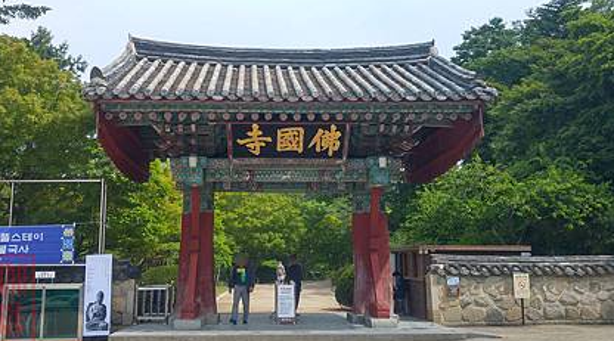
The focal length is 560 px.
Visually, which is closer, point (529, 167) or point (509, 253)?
point (509, 253)

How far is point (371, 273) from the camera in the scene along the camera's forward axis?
12851 mm

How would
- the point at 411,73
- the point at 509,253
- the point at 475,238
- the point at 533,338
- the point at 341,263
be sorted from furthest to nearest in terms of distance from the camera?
the point at 341,263, the point at 475,238, the point at 509,253, the point at 411,73, the point at 533,338

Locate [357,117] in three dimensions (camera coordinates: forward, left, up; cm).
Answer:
(1164, -107, 112)

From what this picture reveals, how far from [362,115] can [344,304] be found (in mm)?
11342

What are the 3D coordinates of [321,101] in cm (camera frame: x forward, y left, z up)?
(1130, -29, 141)

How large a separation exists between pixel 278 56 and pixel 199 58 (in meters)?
2.14

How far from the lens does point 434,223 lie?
67.5ft

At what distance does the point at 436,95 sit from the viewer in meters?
11.5

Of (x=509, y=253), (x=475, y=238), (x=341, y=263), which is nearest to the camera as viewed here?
(x=509, y=253)

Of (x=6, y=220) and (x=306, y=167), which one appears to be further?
(x=6, y=220)

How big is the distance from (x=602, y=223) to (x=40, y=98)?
57.4 ft

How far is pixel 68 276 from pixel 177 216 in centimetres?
1181

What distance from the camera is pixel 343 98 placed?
11.3 metres

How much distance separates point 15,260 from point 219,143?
4.92 m

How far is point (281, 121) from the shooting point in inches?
469

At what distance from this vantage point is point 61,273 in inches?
493

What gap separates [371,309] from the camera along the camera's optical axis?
12.7 m

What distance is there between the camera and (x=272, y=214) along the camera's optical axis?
36.5 m

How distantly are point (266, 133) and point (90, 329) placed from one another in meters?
5.56

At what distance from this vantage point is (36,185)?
16543 millimetres

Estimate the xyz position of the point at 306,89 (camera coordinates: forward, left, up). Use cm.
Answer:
(1230, 1, 180)

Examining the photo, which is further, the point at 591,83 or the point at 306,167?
the point at 591,83
